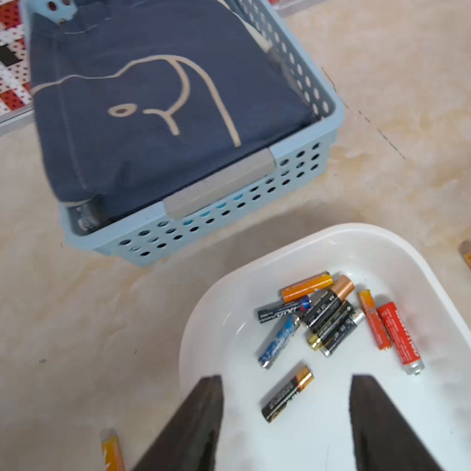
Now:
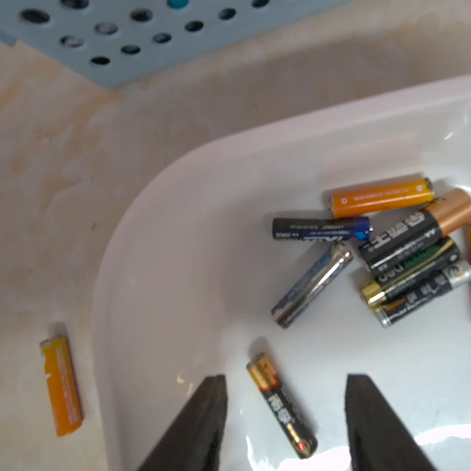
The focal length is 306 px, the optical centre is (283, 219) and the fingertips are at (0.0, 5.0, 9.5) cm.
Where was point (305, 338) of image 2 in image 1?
[283, 376]
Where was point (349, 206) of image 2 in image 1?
[292, 294]
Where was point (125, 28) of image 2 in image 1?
[161, 237]
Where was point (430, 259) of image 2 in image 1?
[339, 313]
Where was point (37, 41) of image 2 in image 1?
[120, 252]
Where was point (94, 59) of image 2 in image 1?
[142, 254]
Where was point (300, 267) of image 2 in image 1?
[272, 333]
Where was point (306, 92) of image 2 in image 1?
[256, 246]
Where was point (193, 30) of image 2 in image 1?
[193, 230]
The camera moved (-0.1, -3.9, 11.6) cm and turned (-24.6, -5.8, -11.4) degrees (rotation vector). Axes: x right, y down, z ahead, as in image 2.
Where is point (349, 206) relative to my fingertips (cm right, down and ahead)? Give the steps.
Same point in image 1: (292, 294)
Lens distortion: small, but non-square pixels can throw off triangulation
Depth by eye ≈ 13.4 cm
Right of the camera = (x - centre x) * depth / focal length = (349 - 283) * 13.4 / 306 = 2.9 cm
Down from the camera = (y - centre y) * depth / focal length = (206 - 219) * 13.4 / 306 = -0.6 cm
From the fingertips = (right, down, depth) - fingertips = (2.9, -0.6, 13.4) - (0.0, 5.0, 9.5) = (2.9, -5.6, 3.9) cm
Would the fingertips close on that exact spot? no
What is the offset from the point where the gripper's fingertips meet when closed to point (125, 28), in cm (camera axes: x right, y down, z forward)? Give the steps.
Same point in image 1: (161, 237)
Lens distortion: small
Corrected for the turn = (161, 237) rotated by (24.6, 5.8, 11.4) degrees = (199, 79)
Parallax in x = 199 - 125 = 74 px
Pixels from centre = 199 - 283 = -84 px
Depth = (focal length * move right - pixels from centre * move ahead) / parallax = (306 * (-0.1) - (-84) * 11.6) / 74 = (-30.6 - (-974.4)) / 74 = 943.8 / 74 = 12.8 cm
Right of the camera ≈ -6.7 cm
Down from the camera ≈ -7.5 cm
From the fingertips = (right, down, depth) - fingertips = (-6.7, -7.5, 12.8) - (0.0, 5.0, 9.5) = (-6.7, -12.5, 3.3) cm
Would the fingertips close on that exact spot? no
